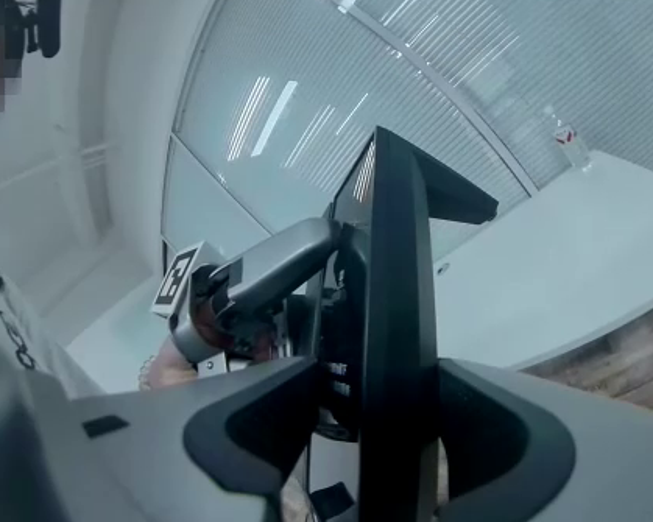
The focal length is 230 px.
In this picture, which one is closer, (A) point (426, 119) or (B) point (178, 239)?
(A) point (426, 119)

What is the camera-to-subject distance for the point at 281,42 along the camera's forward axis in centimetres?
77.2

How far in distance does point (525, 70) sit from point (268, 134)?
3.494ft

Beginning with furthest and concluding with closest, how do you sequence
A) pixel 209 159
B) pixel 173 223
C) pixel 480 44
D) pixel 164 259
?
1. pixel 164 259
2. pixel 173 223
3. pixel 209 159
4. pixel 480 44

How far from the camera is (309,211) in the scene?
45.62 inches

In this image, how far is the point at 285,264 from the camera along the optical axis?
0.445 ft

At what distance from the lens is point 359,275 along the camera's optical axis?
0.109 meters

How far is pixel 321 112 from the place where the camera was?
86.4 cm

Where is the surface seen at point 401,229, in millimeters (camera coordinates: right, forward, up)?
(35, 107, 15)

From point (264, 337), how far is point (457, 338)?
518 mm

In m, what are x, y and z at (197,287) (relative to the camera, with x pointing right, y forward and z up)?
(-0.103, 0.184, -0.021)

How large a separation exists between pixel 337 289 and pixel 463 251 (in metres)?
0.855

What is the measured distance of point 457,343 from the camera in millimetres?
509

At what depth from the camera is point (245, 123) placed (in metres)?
1.059

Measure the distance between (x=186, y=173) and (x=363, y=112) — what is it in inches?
49.93

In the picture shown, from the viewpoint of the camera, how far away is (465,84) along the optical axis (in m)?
0.568

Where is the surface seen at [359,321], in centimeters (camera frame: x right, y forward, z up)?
(1.4, 10.2, -2.7)

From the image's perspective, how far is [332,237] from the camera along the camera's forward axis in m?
0.129

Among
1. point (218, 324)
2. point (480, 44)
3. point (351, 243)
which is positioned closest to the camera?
point (351, 243)

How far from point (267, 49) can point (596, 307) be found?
136.2 centimetres

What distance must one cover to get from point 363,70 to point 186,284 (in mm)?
905

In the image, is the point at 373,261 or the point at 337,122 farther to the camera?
the point at 337,122
